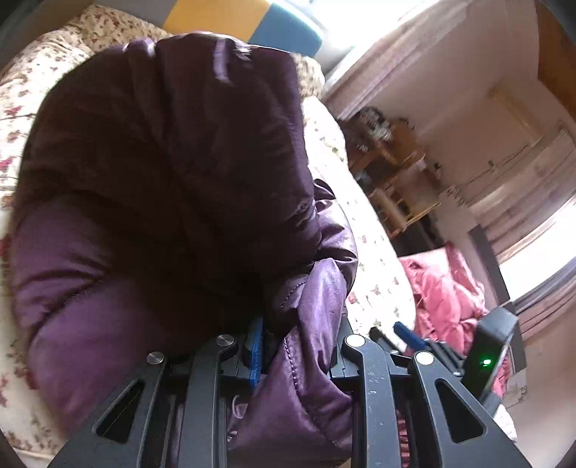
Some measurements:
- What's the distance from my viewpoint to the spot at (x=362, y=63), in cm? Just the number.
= 105.7
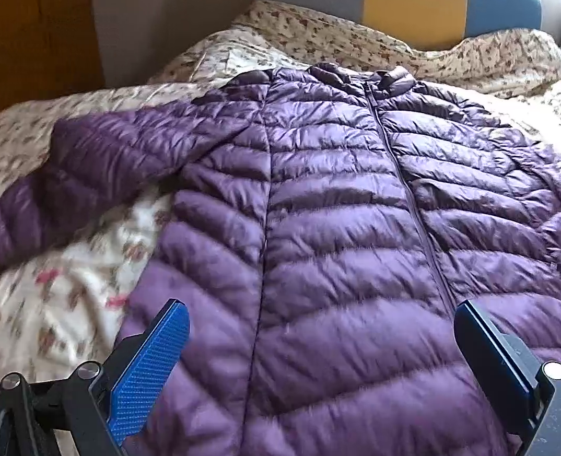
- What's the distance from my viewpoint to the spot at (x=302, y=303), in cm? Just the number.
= 20.9
